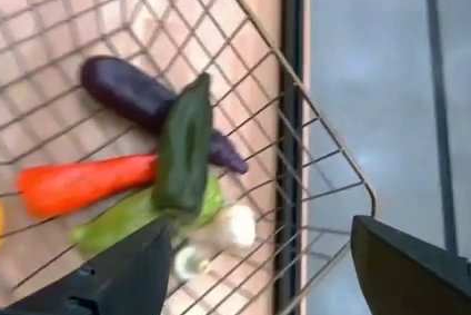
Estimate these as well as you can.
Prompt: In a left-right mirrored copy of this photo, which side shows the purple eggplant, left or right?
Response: right

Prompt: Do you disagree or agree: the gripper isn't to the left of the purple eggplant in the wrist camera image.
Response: agree

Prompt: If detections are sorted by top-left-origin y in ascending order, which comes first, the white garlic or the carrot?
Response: the carrot

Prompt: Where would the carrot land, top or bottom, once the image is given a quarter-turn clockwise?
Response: top

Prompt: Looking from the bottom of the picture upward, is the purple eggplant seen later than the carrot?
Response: yes

